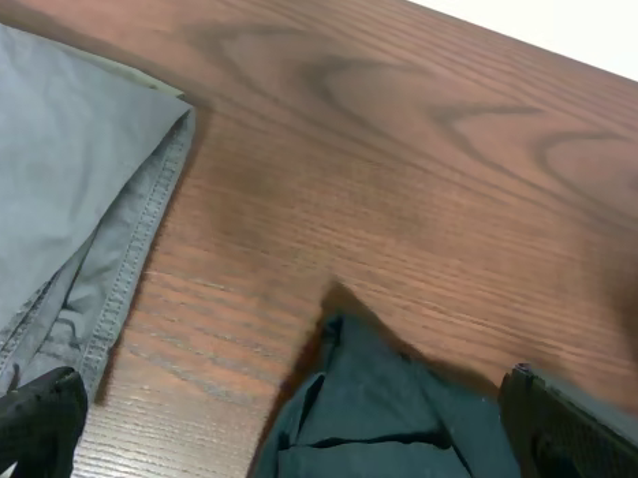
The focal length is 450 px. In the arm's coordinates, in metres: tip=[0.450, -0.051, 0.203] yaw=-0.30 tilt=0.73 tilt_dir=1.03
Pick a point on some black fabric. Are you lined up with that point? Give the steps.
Black fabric: at (377, 421)
Where the gripper would land if it went straight down: (225, 358)
Gap right in the image: about 0.104 m
Gap up in the image: about -0.041 m
Image right, in the arm's axes = (cos(yaw), sin(yaw)) = (cos(-0.30), sin(-0.30)) = (0.955, -0.296)
Image up, in the arm's axes = (-sin(yaw), cos(yaw)) = (0.296, 0.955)
Move = gap right * image right + gap up * image up = 0.104 * (0.955, -0.296) + (-0.041) * (0.296, 0.955) = (0.087, -0.070) m
New position = tip + move = (0.450, -0.051) + (0.087, -0.070) = (0.537, -0.121) m
Distance to move = sqrt(0.087^2 + (-0.070)^2) = 0.112 m
Lined up (within 0.02 m)? 0.112 >= 0.02, so no
